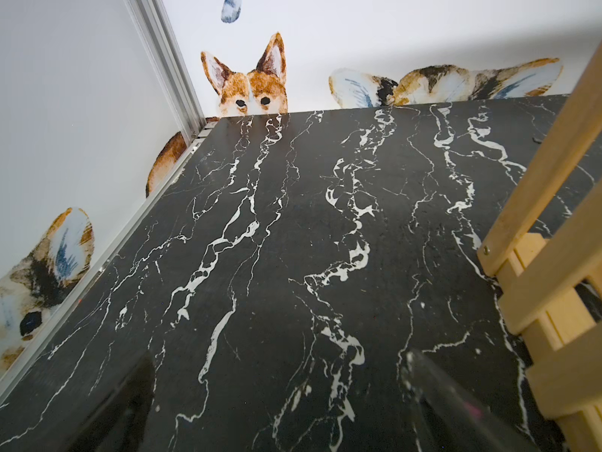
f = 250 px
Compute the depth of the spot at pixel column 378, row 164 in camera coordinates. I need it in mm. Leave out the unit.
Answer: 294
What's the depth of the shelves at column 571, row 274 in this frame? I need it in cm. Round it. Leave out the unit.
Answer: 13
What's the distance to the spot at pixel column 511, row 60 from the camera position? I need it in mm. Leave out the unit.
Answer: 351
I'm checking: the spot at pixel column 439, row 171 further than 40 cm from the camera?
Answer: no
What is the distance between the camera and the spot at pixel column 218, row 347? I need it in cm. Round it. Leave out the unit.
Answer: 18
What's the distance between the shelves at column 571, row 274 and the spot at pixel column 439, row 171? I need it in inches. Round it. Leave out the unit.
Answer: 6
